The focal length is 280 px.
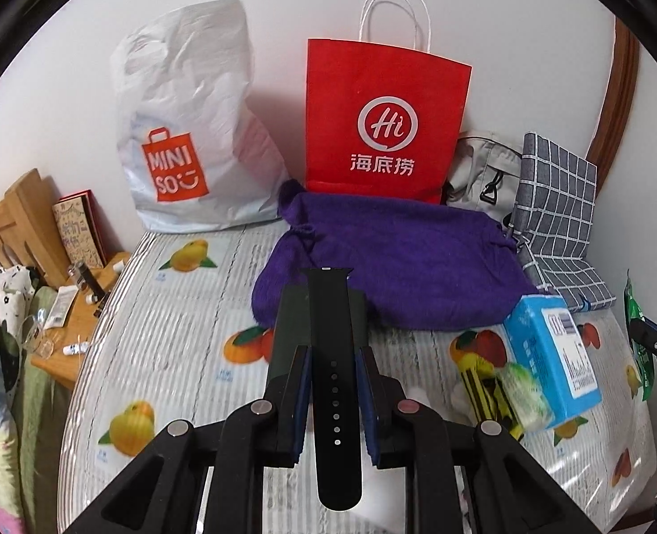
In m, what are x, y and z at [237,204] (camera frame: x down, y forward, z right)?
(-0.088, 0.360, -0.125)

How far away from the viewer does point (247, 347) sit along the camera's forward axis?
0.27 m

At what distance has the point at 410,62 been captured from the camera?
0.28 meters

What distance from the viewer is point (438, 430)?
0.208 feet

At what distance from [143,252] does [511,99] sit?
2.407ft

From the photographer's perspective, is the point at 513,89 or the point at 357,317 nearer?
the point at 357,317

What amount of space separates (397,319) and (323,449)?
0.631ft

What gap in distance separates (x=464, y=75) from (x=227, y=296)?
43.8cm

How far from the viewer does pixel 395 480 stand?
0.18m

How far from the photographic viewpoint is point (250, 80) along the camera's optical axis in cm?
25.5

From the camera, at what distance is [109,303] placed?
28.9 cm

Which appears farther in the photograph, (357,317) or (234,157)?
(234,157)

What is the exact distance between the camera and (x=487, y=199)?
41.1cm

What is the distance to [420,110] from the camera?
326mm

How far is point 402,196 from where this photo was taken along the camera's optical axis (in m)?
0.42

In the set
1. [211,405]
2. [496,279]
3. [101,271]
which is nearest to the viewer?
[211,405]

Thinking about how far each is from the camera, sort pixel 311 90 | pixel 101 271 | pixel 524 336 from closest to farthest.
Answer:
1. pixel 524 336
2. pixel 311 90
3. pixel 101 271

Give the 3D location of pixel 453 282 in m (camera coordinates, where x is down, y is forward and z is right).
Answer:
(0.019, 0.345, 0.169)

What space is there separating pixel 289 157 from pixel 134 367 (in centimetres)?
43.4

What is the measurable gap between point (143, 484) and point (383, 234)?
0.40m

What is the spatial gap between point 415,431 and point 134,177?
1.426ft

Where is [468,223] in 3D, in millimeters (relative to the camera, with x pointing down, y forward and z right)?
(-77, 422, 239)

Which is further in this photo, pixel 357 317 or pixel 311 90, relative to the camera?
pixel 311 90
